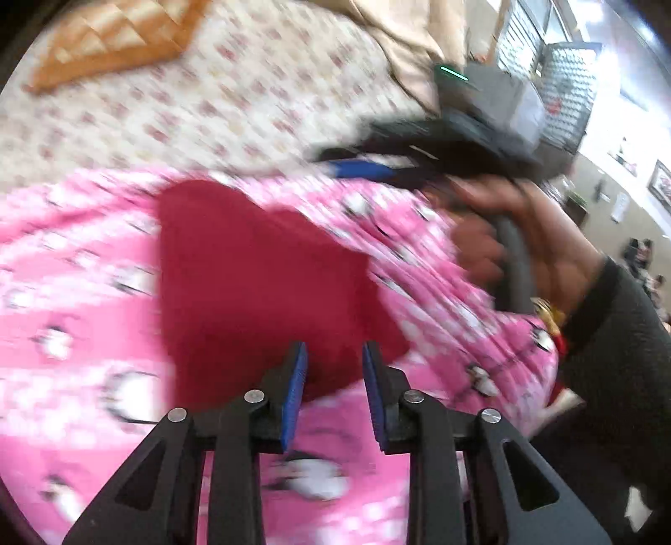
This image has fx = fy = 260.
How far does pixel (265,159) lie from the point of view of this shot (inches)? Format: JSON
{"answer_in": 16.8}
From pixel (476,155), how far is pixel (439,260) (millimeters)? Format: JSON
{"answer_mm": 238}
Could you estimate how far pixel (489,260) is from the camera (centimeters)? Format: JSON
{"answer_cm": 15.5}
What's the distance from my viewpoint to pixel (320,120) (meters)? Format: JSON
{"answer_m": 0.485}
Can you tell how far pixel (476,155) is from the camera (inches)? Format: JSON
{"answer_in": 5.4}
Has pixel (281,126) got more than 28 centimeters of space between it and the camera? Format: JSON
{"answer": true}
